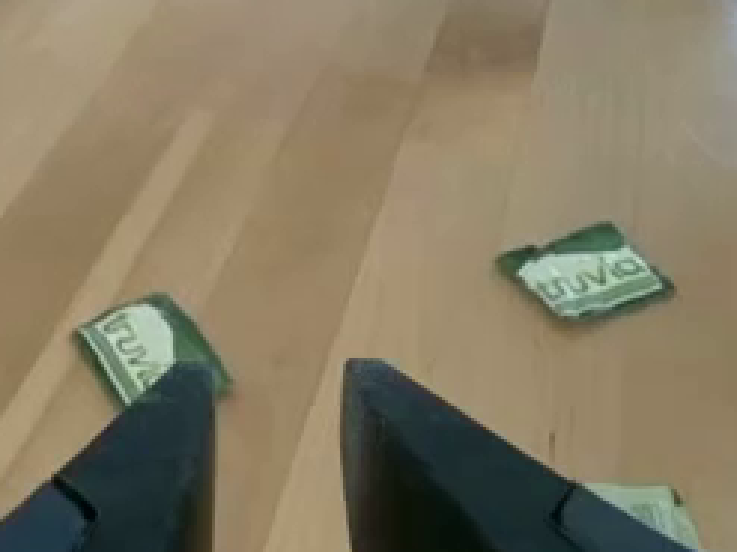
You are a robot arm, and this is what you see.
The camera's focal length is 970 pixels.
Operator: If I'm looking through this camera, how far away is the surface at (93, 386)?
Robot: roughly 310 mm
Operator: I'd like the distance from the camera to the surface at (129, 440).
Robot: roughly 81 mm
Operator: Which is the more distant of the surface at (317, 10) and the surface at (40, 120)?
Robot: the surface at (317, 10)
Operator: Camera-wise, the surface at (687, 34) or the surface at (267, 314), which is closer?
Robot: the surface at (267, 314)
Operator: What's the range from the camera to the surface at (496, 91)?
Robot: roughly 455 mm
